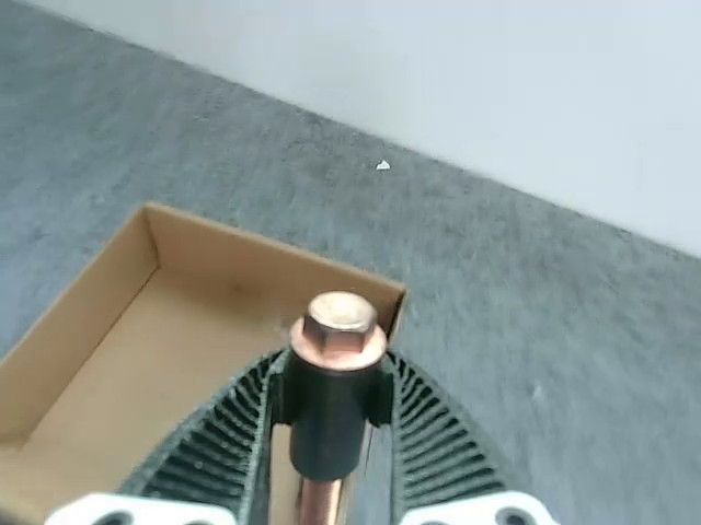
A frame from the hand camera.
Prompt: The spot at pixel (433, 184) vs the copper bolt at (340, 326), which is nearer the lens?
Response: The copper bolt at (340, 326)

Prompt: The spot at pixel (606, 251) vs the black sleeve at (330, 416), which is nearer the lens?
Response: The black sleeve at (330, 416)

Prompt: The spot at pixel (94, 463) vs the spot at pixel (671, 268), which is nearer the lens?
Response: The spot at pixel (94, 463)

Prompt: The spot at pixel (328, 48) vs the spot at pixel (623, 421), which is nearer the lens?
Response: The spot at pixel (623, 421)

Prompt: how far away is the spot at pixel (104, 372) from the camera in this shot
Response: Approximately 26.2 cm

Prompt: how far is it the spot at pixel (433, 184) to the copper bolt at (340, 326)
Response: Approximately 29.8 cm

